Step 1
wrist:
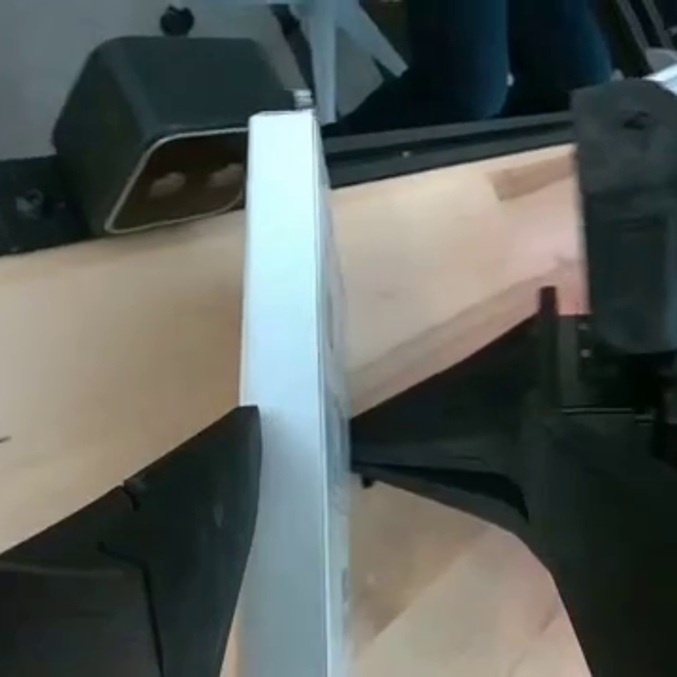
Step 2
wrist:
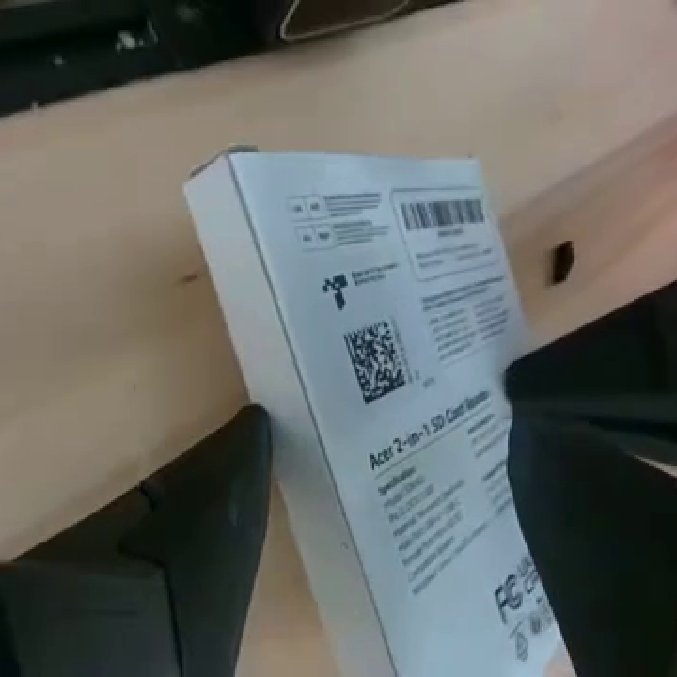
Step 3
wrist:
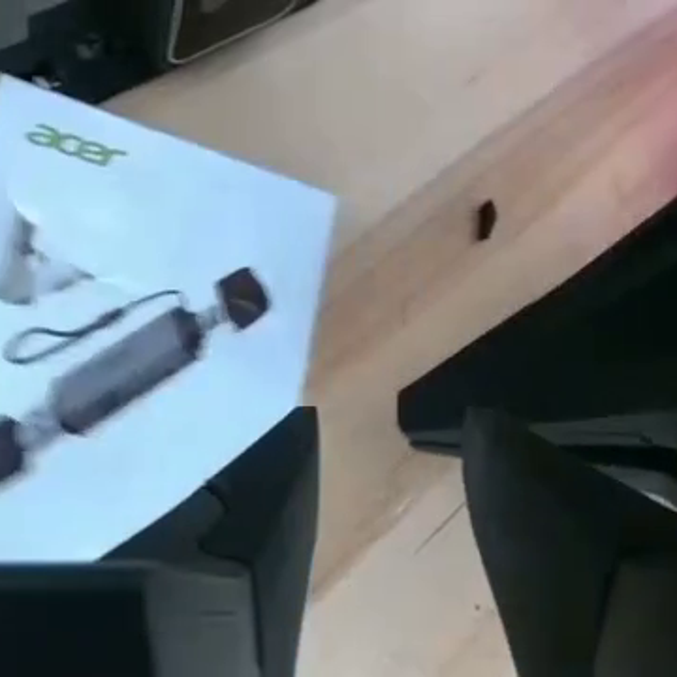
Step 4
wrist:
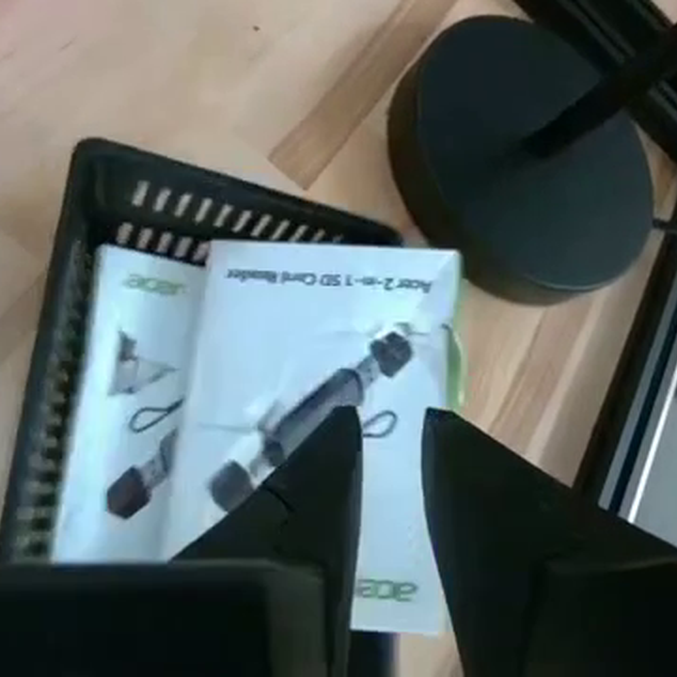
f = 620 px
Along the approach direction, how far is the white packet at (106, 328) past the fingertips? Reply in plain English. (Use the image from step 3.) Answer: The forward offset of the white packet at (106, 328) from the gripper's fingertips along the approach axis is 39 mm.
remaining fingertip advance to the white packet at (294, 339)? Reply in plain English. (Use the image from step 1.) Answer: The gripper's remaining advance to be level with the white packet at (294, 339) is 10 mm.
